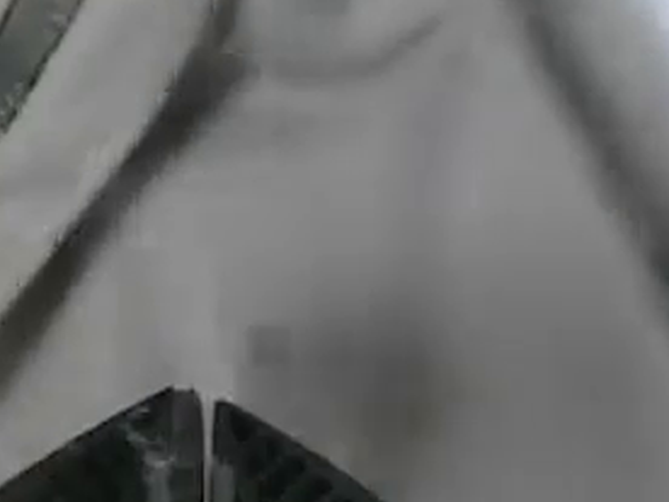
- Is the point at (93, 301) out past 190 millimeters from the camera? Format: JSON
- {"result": false}
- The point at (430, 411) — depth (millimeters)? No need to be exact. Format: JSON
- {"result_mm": 162}
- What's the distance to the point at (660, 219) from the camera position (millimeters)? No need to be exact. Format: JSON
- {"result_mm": 156}
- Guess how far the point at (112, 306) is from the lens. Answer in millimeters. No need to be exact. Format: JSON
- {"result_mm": 154}
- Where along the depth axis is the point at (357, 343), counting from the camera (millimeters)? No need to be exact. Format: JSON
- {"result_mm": 158}
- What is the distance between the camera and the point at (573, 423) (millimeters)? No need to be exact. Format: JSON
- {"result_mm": 166}
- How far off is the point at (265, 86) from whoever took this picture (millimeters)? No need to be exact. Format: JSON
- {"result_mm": 145}
